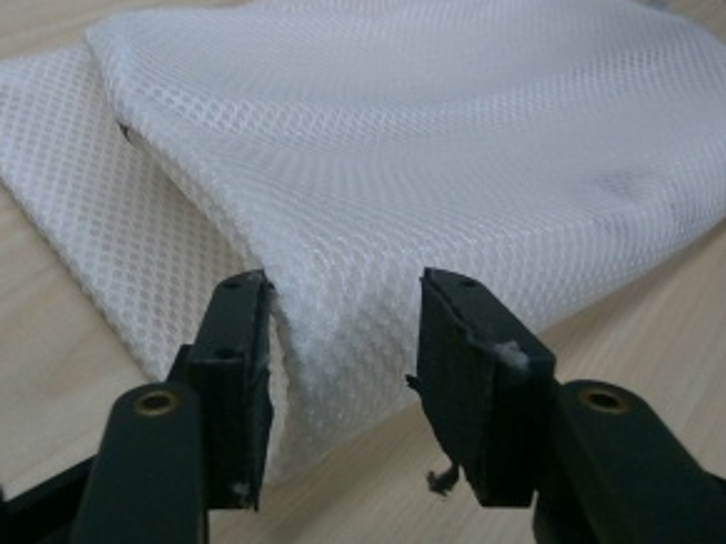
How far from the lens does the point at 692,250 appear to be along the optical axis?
0.845 feet

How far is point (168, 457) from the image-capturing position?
0.058 m

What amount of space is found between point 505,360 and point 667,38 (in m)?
0.300

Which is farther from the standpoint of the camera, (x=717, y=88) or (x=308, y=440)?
(x=717, y=88)

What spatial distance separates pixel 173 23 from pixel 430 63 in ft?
0.390

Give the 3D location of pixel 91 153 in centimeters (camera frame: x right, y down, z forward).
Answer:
(-9.5, -4.1, 18.0)

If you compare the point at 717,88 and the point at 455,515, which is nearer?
the point at 455,515

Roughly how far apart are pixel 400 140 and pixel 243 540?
152 mm

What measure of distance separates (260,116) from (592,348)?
0.479ft

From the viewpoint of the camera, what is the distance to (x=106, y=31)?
7.92 inches

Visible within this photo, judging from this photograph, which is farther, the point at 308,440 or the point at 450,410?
the point at 308,440

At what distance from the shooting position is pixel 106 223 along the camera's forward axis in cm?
16.6

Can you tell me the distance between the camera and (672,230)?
0.227 metres

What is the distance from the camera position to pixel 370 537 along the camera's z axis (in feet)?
0.454

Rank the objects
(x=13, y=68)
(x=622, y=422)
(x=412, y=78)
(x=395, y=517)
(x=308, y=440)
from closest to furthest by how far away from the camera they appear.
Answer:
(x=622, y=422)
(x=308, y=440)
(x=395, y=517)
(x=13, y=68)
(x=412, y=78)

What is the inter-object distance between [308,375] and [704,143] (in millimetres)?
237

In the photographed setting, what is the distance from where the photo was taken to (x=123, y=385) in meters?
0.139

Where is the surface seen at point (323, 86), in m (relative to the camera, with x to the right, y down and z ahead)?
(-0.017, -0.078, 0.226)

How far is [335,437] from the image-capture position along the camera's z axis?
0.406 ft

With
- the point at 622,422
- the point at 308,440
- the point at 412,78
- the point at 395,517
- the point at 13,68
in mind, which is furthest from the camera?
the point at 412,78

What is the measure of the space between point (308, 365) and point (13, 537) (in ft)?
0.193

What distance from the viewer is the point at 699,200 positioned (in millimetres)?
243

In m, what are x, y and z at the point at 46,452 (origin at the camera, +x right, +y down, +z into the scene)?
(-0.077, 0.044, 0.123)
